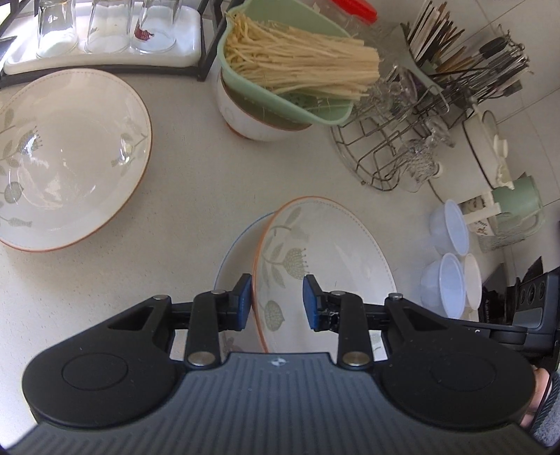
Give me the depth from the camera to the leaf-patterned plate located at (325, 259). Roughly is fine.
About 21 cm.
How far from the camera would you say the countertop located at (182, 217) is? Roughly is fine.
About 23 cm.
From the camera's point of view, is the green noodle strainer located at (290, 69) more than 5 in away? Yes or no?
Yes.
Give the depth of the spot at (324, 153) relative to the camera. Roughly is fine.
About 35 cm.
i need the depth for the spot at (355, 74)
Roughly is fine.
About 21 cm.
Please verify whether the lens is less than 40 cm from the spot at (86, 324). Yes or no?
Yes.
